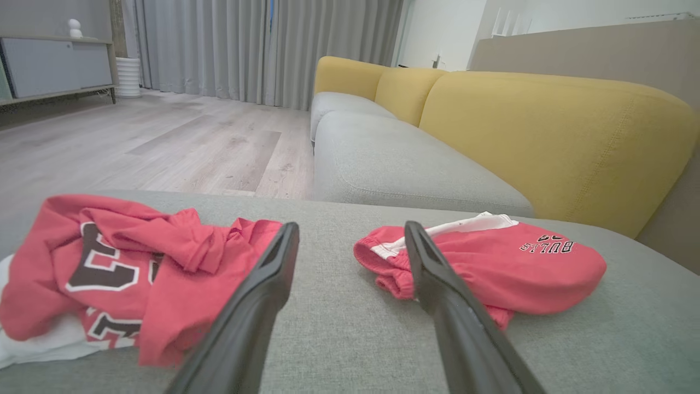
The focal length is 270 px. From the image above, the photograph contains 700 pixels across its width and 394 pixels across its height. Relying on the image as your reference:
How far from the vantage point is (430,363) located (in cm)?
19.9

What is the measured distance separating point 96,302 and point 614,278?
21.34 inches

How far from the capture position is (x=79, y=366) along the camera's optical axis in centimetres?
15.7

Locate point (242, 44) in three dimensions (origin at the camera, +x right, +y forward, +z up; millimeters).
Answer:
(-1263, 3058, 1931)

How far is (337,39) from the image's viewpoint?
3184mm

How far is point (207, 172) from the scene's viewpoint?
1.319 meters

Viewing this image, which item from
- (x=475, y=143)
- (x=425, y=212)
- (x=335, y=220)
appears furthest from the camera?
(x=475, y=143)

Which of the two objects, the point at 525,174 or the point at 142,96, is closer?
the point at 525,174

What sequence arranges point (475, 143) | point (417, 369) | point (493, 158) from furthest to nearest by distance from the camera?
1. point (475, 143)
2. point (493, 158)
3. point (417, 369)

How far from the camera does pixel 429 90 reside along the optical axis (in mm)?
1585

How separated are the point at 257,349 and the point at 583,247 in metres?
0.383

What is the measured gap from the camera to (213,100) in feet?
10.066

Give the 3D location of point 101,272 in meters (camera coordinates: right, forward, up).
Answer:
(-0.151, 0.157, -0.038)

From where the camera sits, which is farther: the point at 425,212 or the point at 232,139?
the point at 232,139

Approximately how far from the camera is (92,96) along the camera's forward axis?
91.73 inches

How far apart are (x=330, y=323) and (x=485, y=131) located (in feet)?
3.424

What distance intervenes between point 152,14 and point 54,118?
6.261 feet

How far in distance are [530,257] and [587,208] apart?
1.784ft

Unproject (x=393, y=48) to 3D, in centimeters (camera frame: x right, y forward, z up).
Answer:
(53.0, 331.4, 202.0)

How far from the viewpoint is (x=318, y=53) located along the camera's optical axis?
10.549 feet

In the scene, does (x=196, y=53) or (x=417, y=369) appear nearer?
(x=417, y=369)

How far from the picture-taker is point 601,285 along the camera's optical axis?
32.5cm

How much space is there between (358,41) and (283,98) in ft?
3.784
